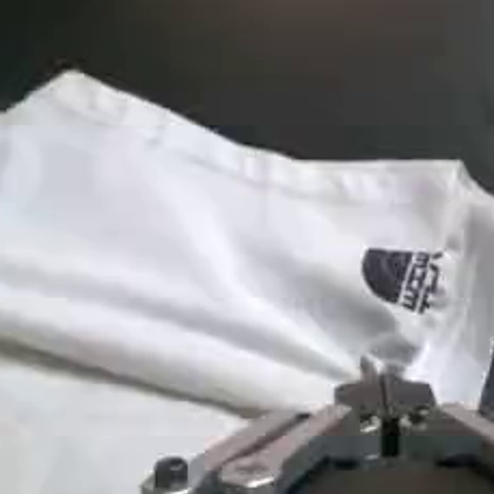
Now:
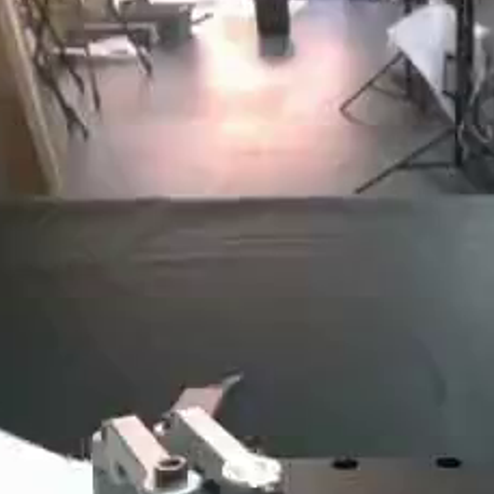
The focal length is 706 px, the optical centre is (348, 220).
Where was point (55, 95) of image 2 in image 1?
out of view
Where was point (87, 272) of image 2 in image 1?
out of view
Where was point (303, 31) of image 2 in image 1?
out of view
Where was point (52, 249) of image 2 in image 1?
out of view
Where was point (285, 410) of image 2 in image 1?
[326, 103]
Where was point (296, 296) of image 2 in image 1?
out of view
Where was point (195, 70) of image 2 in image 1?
out of view
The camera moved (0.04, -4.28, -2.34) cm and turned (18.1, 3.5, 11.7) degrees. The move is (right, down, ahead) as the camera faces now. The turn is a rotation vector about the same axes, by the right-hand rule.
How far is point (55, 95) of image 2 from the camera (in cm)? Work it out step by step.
In image 1: out of view, so can't triangulate
Depth: about 370.4 cm
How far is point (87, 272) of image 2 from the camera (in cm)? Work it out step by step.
In image 1: out of view, so can't triangulate
Depth: about 51.9 cm
